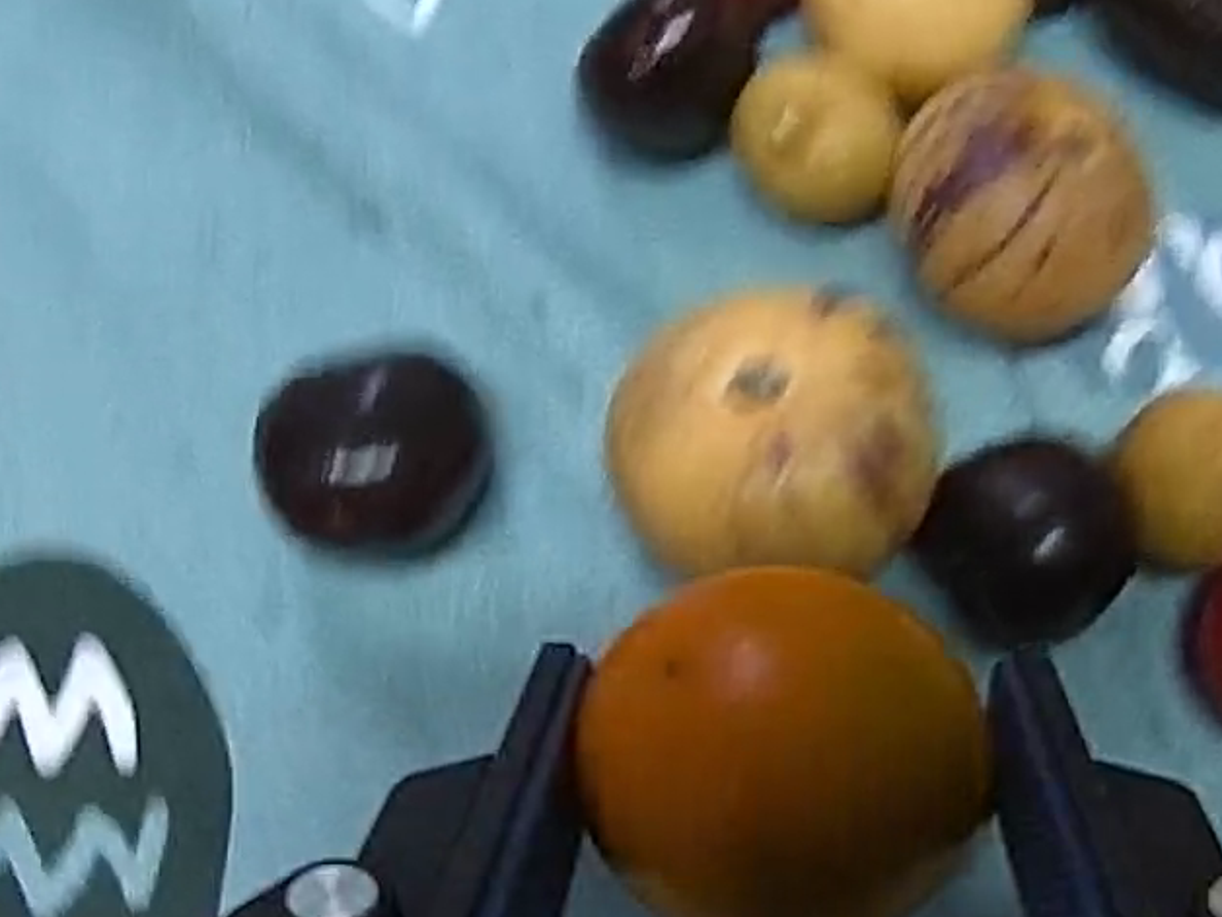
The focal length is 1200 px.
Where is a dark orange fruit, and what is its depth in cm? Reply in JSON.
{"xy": [785, 760], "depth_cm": 9.8}
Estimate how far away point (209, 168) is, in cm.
19.9
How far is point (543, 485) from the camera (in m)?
0.18
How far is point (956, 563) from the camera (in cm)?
16.0
